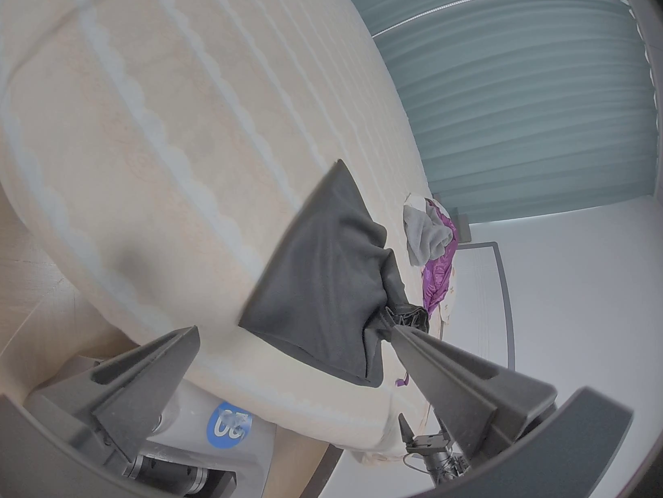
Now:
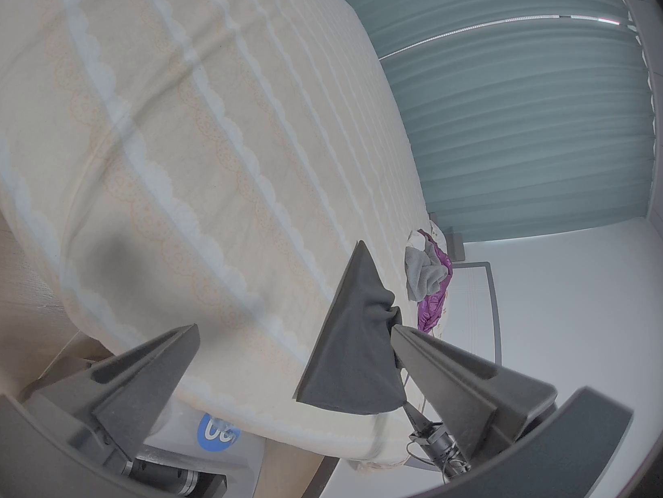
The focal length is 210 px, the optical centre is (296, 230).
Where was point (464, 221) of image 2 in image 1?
[469, 201]
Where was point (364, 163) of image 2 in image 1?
[344, 96]
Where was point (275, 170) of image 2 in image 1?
[223, 54]
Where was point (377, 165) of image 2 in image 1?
[363, 108]
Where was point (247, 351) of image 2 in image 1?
[154, 217]
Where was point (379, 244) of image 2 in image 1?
[368, 181]
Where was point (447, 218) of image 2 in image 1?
[451, 199]
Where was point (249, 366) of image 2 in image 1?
[156, 241]
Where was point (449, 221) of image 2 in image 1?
[453, 202]
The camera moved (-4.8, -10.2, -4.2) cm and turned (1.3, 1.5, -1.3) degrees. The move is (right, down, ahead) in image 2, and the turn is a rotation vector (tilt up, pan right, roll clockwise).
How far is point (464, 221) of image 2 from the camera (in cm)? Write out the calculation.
Same point in image 1: (469, 201)
Lens distortion: too large to triangulate
Depth ≈ 157.2 cm
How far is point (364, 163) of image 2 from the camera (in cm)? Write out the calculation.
Same point in image 1: (344, 96)
Lens distortion: too large to triangulate
Depth ≈ 38.8 cm
